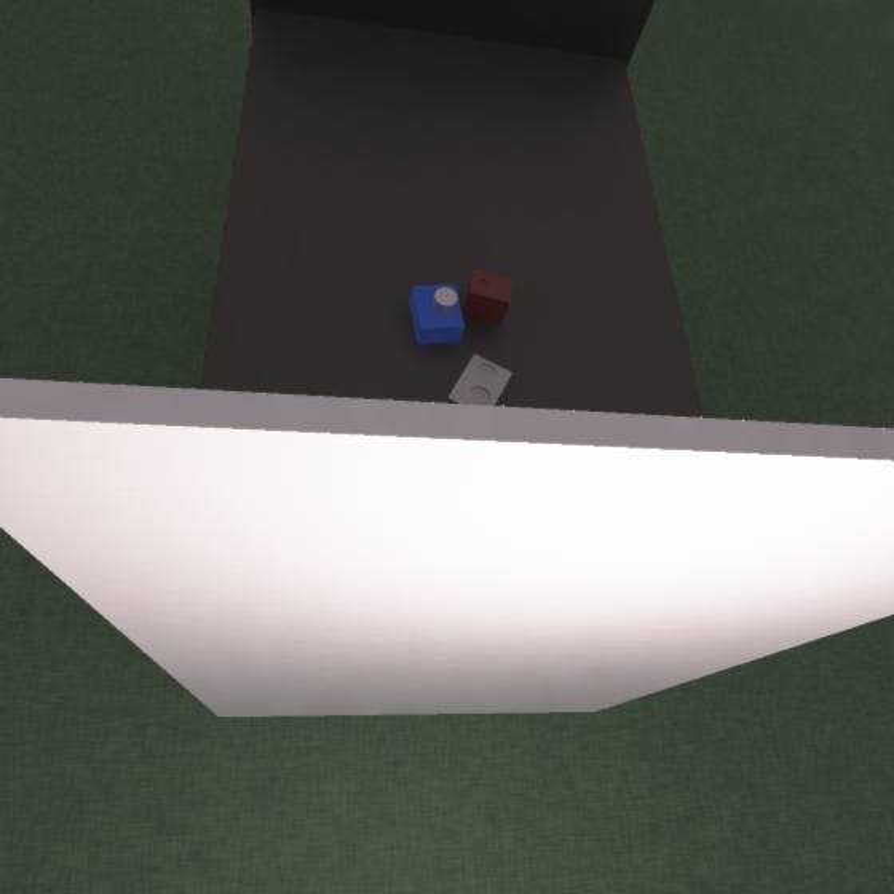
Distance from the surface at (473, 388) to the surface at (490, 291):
15.0 centimetres
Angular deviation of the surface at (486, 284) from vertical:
89 deg
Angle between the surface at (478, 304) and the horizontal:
89 deg
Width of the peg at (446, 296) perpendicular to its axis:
3.3 centimetres
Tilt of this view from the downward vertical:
28 deg
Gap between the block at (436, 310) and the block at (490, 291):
1.2 centimetres
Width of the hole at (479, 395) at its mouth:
3.2 centimetres
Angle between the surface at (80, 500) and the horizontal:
90 deg
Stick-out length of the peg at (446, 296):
2.7 centimetres
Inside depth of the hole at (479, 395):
0.5 centimetres
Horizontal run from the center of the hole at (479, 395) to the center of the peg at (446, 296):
14.1 centimetres
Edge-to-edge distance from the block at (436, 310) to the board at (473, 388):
3.2 centimetres
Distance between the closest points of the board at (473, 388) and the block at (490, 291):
7.0 centimetres
